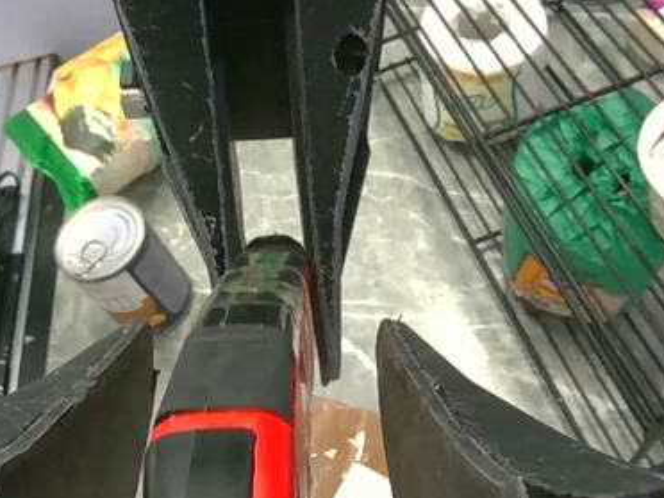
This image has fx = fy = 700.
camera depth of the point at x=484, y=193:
24.0 inches
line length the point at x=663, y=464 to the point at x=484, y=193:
9.8 inches
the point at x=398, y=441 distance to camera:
4.8 inches
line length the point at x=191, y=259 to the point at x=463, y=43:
11.6 inches
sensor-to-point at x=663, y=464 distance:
18.6 inches
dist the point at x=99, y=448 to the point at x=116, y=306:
18.1 inches
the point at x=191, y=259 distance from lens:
24.9 inches
